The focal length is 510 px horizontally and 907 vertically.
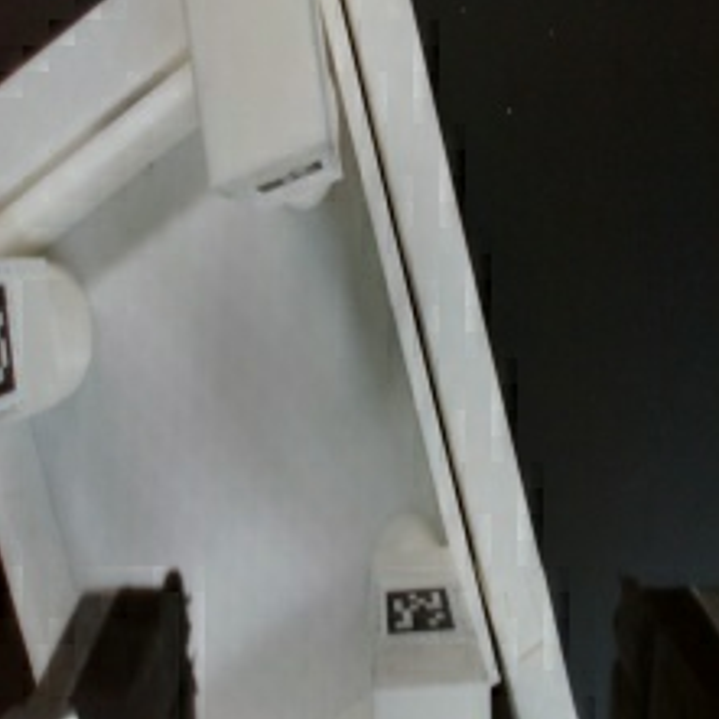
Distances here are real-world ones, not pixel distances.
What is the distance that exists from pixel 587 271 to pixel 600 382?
2.7 centimetres

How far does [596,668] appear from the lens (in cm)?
22.1

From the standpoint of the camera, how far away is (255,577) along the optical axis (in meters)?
0.220

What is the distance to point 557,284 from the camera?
21.3 centimetres

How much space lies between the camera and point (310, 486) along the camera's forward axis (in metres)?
0.217

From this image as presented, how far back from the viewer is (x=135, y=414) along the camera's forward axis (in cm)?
21.7

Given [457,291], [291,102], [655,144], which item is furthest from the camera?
[655,144]

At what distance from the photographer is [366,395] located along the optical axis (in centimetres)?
21.4

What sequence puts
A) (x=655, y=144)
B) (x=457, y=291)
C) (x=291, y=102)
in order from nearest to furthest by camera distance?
(x=291, y=102) → (x=457, y=291) → (x=655, y=144)

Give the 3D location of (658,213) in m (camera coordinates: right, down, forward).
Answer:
(0.123, -0.034, 0.211)

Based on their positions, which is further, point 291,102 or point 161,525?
point 161,525

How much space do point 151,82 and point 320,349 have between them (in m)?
0.084

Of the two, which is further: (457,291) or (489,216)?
(489,216)

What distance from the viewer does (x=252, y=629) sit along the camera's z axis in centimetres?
22.1

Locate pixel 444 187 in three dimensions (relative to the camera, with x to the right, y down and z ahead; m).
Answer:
(0.030, -0.035, 0.182)

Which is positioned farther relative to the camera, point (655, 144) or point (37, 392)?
point (655, 144)

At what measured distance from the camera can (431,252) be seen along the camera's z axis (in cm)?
18.4

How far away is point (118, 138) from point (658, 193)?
0.694ft

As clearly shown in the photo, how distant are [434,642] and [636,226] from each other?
0.446 ft

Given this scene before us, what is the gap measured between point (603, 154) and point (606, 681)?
0.126 m

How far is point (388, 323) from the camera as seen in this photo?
21.1cm

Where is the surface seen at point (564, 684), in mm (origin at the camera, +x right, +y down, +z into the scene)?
(76, 68, 192)

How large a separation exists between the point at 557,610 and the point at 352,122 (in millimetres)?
144
